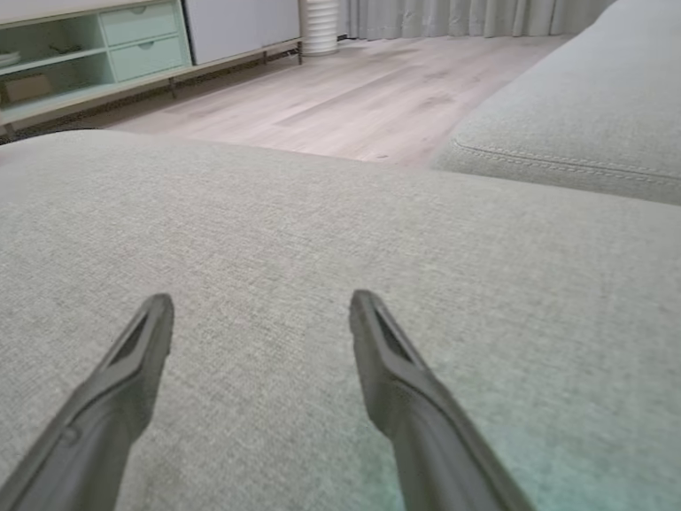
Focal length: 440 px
Q1. Along the viewing direction, how far away is the spot at pixel x=103, y=146? No need to be exact.
A1. 0.35 meters

Q2. Of the spot at pixel x=552, y=101 and the spot at pixel x=283, y=507, is the latter farther from the camera? Write 1 for yes and 0 for no.
A2. 0

Q3. Check the photo: how much farther is the spot at pixel x=283, y=303 than the spot at pixel x=398, y=414? No need to be exact.
A3. 0.06 meters

Q4. please estimate depth for the spot at pixel x=14, y=116
No need to be exact.
A4. 1.51 meters

Q5. What's the camera's distance to the spot at pixel x=345, y=379? No need to be exact.
A5. 0.12 meters

